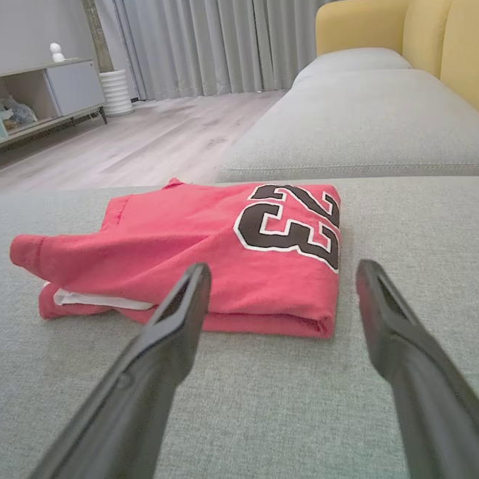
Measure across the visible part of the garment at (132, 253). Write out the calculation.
True size ≈ 20.8 cm
Opposite edges: (10, 249), (338, 261)
Apparent size = √((338 − 10)² + (261 − 249)²) = 328 px
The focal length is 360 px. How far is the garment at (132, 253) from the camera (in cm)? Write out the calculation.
Distance from the camera = focal length × true size / apparent size = 360 × 20.8 / 328 = 22.8 cm
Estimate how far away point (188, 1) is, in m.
3.304
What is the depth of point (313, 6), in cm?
313.7
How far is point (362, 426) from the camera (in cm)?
17.1
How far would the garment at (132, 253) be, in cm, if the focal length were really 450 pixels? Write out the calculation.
Distance from the camera = focal length × true size / apparent size = 450 × 20.8 / 328 = 28.5 cm
